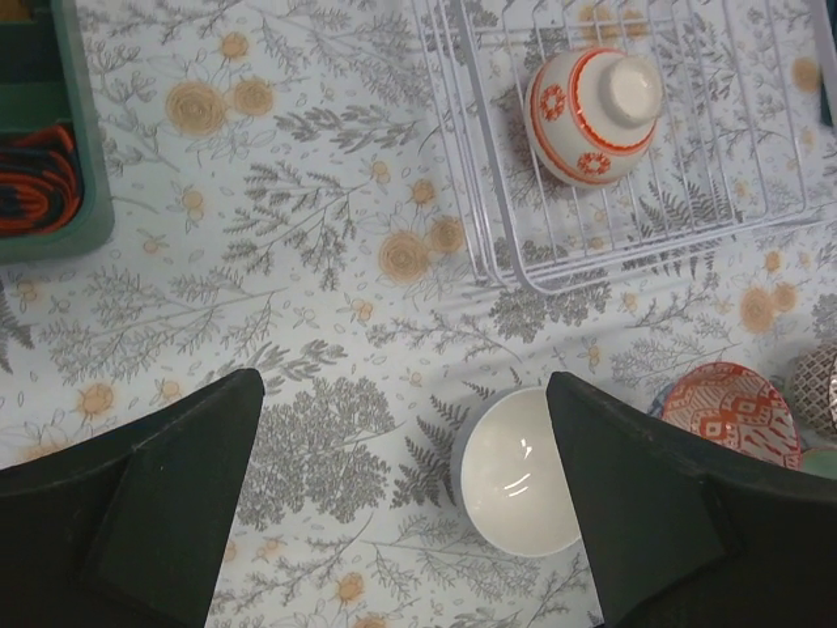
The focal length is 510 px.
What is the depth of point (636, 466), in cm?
9.3
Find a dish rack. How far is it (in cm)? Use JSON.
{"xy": [719, 177], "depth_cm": 49.9}
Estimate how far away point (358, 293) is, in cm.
38.8
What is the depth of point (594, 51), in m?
0.383
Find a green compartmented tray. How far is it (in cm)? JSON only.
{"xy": [45, 79], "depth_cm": 32.6}
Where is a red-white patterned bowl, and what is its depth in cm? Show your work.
Position in the image: (722, 402)
Edges: (678, 383), (796, 432)
Size in the image = √((796 - 678)² + (432 - 383)²) = 128 px
Real size ≈ 9.0 cm
Depth = focal length · real size / size in the image = 510 · 9.0 / 128 = 35.9 cm
